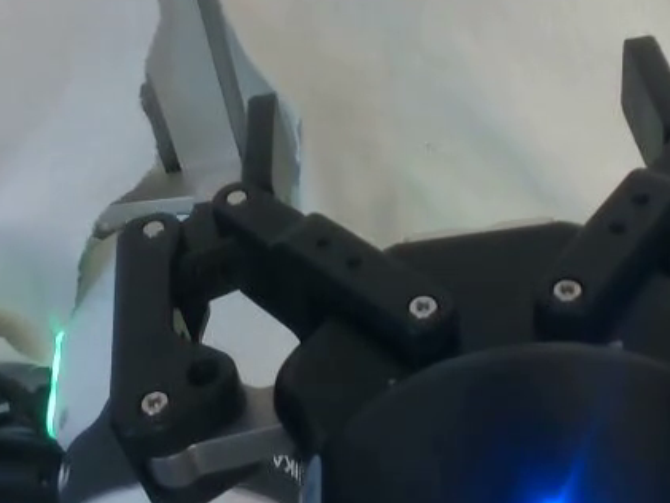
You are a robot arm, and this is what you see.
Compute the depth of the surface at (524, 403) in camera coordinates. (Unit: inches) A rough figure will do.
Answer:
It's roughly 5in from the lens.
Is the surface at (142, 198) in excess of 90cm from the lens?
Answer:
No.
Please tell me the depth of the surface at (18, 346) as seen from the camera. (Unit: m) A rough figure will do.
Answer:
0.55m or so.
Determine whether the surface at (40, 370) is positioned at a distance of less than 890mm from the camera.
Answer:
Yes.
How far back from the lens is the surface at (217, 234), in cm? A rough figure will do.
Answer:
18cm from the camera.
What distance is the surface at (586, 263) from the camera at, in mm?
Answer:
The surface at (586, 263) sits about 138mm away.
